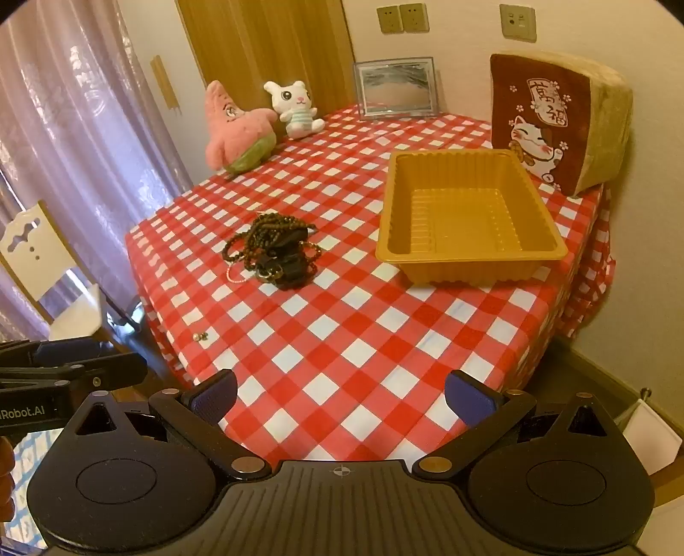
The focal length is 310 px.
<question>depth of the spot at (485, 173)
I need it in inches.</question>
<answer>about 18 in</answer>
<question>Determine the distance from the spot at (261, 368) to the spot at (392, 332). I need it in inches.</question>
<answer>about 6 in</answer>
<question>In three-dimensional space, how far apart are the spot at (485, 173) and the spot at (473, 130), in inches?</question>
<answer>about 11 in</answer>
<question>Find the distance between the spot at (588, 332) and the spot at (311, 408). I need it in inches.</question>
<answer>about 38 in</answer>
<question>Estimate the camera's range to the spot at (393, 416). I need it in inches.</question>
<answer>about 11 in</answer>
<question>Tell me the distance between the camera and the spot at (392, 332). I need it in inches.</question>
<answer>about 13 in</answer>
